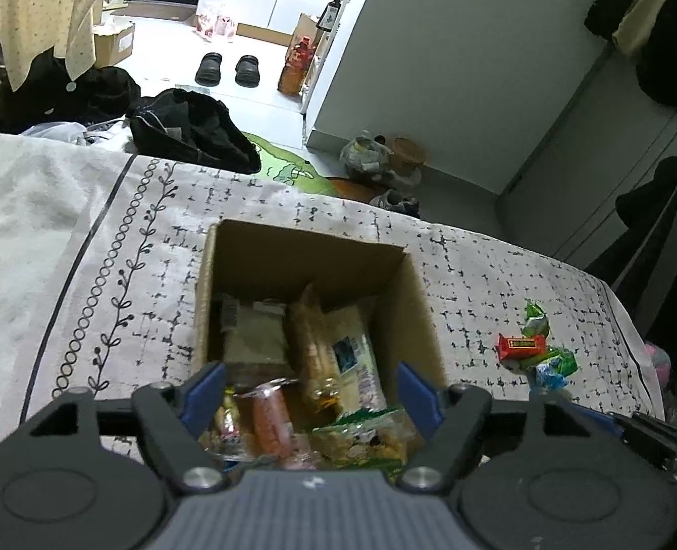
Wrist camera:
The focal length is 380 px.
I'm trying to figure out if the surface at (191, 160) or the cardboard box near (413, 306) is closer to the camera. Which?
the cardboard box near (413, 306)
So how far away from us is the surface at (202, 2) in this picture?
176.2 cm
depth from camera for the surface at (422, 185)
148.7 cm
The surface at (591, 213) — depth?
111.8 cm
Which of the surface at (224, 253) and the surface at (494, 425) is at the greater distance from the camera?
the surface at (224, 253)
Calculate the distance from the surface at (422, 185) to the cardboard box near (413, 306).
129.7 cm
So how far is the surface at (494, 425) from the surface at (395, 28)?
130.2 cm
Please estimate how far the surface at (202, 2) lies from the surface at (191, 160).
172.3 cm
